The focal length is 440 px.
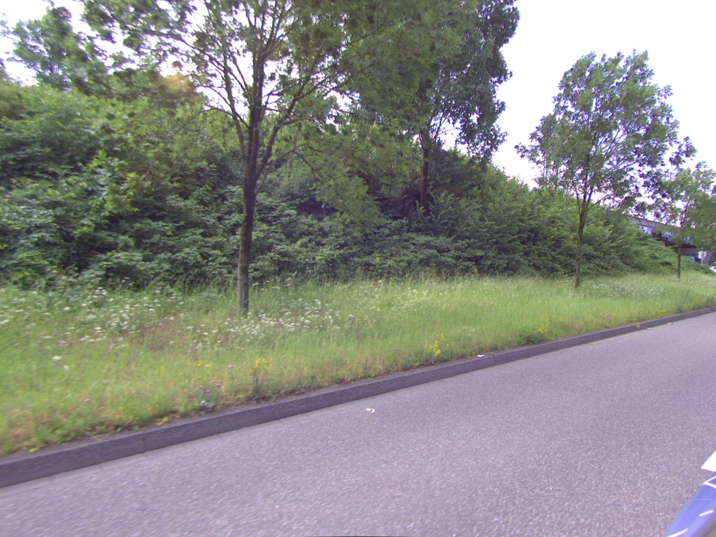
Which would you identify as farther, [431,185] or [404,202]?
[431,185]

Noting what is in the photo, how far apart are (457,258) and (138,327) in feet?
43.2

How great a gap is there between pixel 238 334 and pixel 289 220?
8.25 meters

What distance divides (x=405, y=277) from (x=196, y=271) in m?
6.93

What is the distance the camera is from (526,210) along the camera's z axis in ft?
72.4

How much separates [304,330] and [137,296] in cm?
366

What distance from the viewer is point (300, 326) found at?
842 cm

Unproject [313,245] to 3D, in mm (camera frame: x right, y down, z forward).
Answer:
(-1454, -720, 14664)

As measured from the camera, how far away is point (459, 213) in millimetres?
19425

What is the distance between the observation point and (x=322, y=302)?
9987 millimetres

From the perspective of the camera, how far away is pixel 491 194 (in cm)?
2246

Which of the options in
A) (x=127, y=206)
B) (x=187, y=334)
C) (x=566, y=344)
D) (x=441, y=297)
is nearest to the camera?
(x=187, y=334)

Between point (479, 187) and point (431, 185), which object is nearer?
point (431, 185)

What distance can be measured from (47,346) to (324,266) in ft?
27.4

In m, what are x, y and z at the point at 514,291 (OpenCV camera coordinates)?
(5.03, 0.70, 14.21)

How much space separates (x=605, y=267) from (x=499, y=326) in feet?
63.6

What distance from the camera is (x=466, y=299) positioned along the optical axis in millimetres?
12264

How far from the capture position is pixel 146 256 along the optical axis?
1025 centimetres

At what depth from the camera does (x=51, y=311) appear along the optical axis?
756 centimetres

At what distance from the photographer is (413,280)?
48.9ft

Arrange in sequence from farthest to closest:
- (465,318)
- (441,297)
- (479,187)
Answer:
(479,187)
(441,297)
(465,318)

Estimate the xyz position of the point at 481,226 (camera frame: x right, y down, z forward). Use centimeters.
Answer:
(572, -189, 2056)

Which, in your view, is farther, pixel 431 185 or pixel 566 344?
pixel 431 185
